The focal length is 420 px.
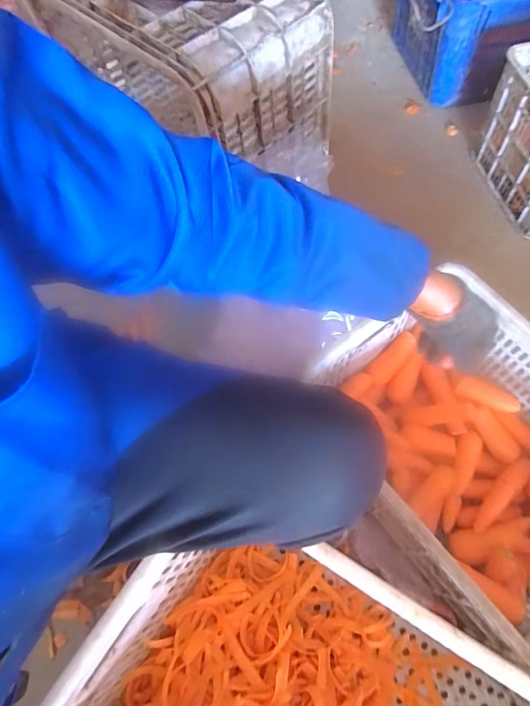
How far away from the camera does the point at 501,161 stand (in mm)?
998

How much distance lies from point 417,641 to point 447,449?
32.6 centimetres

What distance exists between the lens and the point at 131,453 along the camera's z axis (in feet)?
1.219

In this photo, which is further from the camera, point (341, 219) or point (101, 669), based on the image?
point (101, 669)

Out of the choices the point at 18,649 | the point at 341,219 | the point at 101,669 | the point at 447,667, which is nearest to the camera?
the point at 18,649

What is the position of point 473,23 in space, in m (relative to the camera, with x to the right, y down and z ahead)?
(0.532, -0.815, 0.986)

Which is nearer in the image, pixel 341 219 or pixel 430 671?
pixel 341 219

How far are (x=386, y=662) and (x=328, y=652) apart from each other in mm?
100

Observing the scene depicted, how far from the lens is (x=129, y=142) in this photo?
0.280m

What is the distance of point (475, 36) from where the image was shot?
3.319ft

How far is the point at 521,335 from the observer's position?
1.989 ft

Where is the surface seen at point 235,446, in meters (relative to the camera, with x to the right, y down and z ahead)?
(-0.018, 0.080, 0.354)

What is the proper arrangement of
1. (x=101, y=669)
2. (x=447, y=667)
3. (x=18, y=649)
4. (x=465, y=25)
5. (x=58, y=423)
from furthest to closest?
1. (x=465, y=25)
2. (x=447, y=667)
3. (x=101, y=669)
4. (x=18, y=649)
5. (x=58, y=423)

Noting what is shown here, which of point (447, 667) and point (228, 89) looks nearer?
point (228, 89)

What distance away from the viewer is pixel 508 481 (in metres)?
0.679

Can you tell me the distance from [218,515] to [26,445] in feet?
0.570

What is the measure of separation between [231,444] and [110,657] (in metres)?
0.332

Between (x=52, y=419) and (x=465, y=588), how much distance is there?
493mm

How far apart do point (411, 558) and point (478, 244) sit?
0.797 m

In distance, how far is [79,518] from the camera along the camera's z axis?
0.897 feet

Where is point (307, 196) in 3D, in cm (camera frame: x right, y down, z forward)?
(4.4, -13.5, 36.8)

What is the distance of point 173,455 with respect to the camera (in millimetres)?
364

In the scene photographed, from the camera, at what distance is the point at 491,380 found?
727 millimetres
